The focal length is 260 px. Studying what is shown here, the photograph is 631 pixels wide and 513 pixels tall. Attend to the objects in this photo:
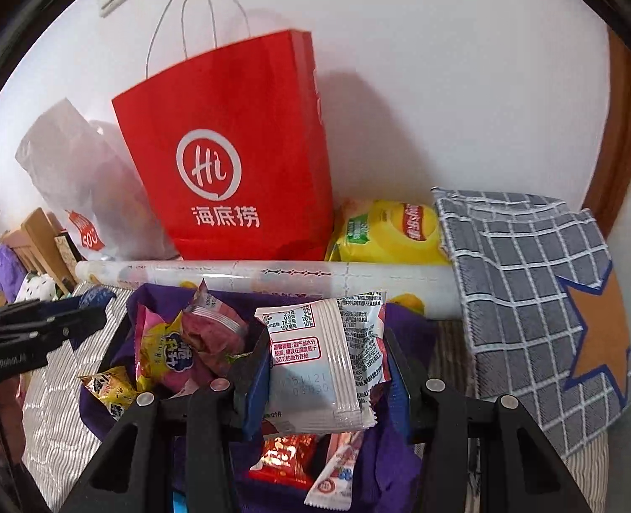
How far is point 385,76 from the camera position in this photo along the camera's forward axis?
0.25 meters

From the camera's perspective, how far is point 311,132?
0.688 ft

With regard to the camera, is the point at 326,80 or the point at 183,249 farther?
the point at 183,249

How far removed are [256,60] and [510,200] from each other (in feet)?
1.11

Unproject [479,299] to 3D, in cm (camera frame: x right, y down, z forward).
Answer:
(13.4, 3.4, 17.8)

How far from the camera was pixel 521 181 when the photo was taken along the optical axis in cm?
28.7

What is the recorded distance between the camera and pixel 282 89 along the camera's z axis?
0.17 meters

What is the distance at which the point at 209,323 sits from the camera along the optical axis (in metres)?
0.20

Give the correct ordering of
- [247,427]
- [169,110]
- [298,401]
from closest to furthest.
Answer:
[247,427]
[298,401]
[169,110]

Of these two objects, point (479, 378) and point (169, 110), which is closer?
point (479, 378)

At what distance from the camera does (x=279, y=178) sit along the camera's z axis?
9.27 inches

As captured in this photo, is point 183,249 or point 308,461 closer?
point 308,461

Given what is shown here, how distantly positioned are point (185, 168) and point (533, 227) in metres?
0.42

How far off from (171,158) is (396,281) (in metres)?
0.27

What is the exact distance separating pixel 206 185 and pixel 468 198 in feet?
0.98

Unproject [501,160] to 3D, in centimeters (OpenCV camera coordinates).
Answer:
(25.9, -14.1, 27.8)

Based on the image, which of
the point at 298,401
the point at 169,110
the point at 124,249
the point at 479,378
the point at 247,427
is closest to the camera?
the point at 247,427

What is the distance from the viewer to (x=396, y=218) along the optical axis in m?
0.32

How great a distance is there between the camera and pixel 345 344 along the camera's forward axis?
100 millimetres

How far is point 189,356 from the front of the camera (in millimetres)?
213

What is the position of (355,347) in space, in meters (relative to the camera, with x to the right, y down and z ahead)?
(0.016, 0.038, 0.102)

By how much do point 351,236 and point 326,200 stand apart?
0.176ft

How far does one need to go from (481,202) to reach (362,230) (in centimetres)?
15.3
